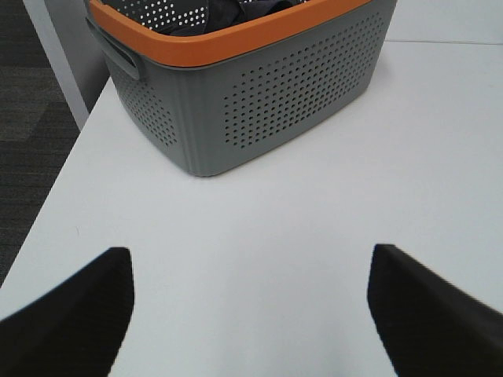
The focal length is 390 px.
> Relative to the hand, does the gray basket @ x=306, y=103 fall on the left or right? Tell me briefly.
Right.
> how far is the gray basket in front of gripper along the direction its pointing
(Unit: centimetres) Tell me briefly.
Something like 37.7 centimetres.
